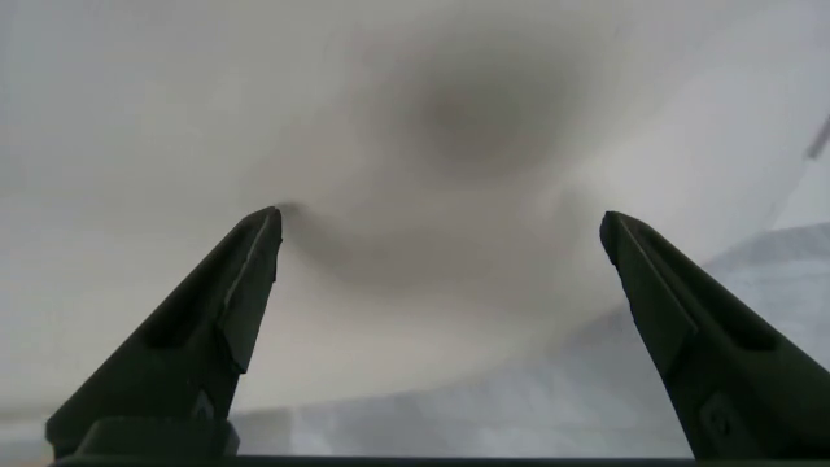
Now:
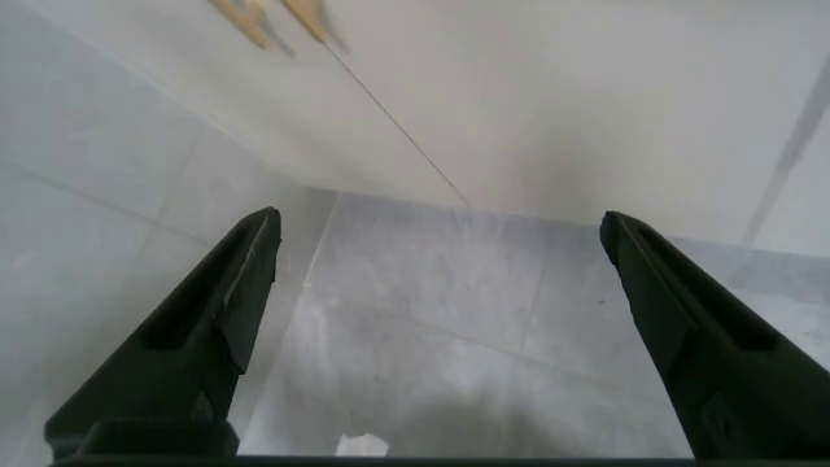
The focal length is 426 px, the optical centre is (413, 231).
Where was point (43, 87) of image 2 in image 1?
out of view
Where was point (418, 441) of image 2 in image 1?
out of view
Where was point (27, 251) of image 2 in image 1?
out of view
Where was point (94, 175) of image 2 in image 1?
out of view
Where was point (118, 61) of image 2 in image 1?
out of view
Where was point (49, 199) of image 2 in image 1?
out of view
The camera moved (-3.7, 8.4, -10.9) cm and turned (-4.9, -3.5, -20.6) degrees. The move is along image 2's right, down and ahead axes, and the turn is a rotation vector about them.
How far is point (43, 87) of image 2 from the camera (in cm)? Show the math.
In image 1: out of view, so can't triangulate
Estimated depth ≈ 57.4 cm
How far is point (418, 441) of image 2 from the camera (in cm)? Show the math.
In image 1: out of view, so can't triangulate
Estimated depth ≈ 78.8 cm
